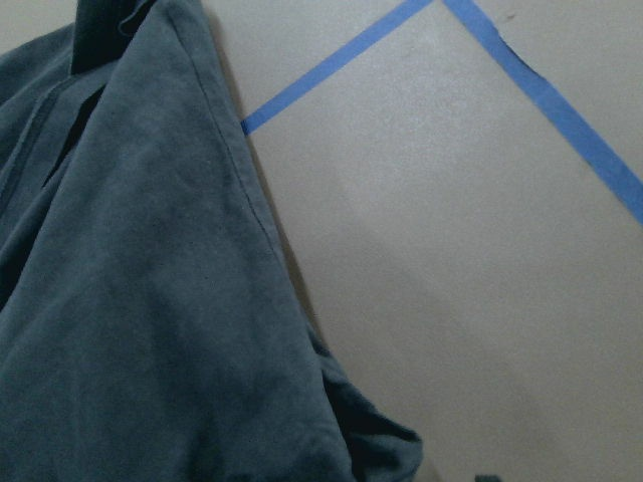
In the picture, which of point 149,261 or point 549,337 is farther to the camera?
point 149,261

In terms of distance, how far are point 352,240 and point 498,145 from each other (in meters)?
0.072

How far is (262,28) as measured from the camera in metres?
0.256

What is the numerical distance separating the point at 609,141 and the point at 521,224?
4.5 centimetres

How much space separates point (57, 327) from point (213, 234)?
0.073 meters

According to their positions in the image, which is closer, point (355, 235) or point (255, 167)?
point (355, 235)

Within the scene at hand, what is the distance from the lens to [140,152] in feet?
0.694

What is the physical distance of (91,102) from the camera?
255 mm

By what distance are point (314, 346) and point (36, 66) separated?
266mm

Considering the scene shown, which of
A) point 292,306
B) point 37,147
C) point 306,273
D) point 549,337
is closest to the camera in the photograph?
point 549,337

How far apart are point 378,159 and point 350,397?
0.102m

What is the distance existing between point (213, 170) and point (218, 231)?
3.1 cm

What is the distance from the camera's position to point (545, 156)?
0.596ft

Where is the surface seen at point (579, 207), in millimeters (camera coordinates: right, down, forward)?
(95, -12, 172)

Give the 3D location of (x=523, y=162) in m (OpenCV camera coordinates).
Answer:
(0.080, -0.031, 0.184)

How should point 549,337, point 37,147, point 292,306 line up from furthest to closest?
point 37,147 → point 292,306 → point 549,337

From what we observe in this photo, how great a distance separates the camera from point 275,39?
25.0cm

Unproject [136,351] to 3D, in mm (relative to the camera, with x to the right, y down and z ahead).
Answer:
(-74, 44, 184)

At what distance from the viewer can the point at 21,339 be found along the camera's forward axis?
19.4 centimetres

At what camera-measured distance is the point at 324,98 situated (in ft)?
0.747

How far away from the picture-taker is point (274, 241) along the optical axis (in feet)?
0.654

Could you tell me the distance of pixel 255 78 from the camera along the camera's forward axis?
0.248m

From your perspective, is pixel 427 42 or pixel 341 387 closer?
pixel 341 387
